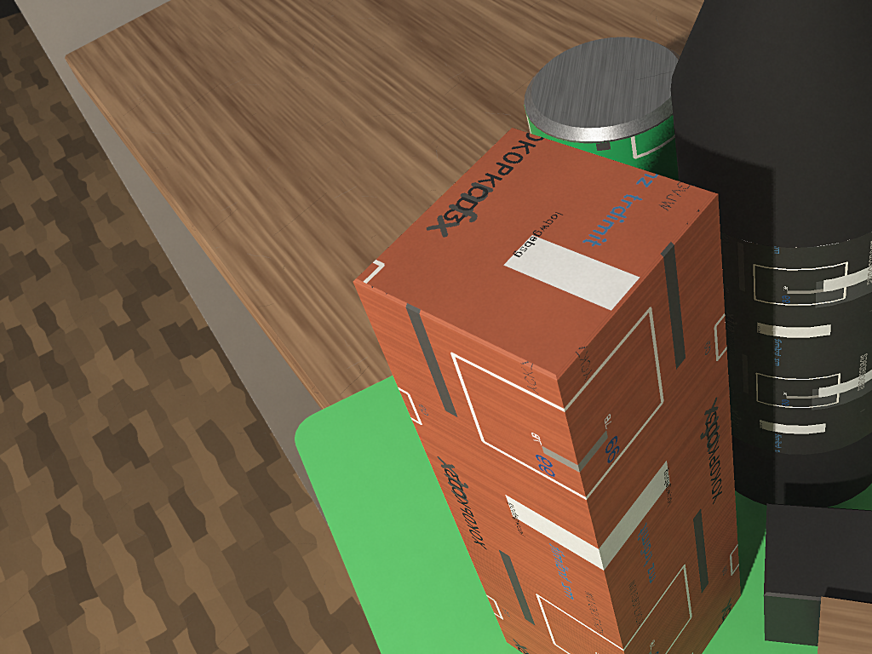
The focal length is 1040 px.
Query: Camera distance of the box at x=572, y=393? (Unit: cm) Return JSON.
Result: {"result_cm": 23.6}
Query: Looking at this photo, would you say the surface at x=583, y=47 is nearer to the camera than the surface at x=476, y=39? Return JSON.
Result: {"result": true}
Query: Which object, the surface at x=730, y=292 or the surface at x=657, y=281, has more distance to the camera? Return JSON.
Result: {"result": "surface at x=730, y=292"}
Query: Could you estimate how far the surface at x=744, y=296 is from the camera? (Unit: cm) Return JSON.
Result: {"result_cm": 34.2}
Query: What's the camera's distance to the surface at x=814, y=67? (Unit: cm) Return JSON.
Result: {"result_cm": 27.9}
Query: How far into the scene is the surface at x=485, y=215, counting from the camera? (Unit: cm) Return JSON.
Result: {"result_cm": 26.8}
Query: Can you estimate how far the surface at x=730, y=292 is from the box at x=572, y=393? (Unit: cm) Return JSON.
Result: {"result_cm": 13.1}
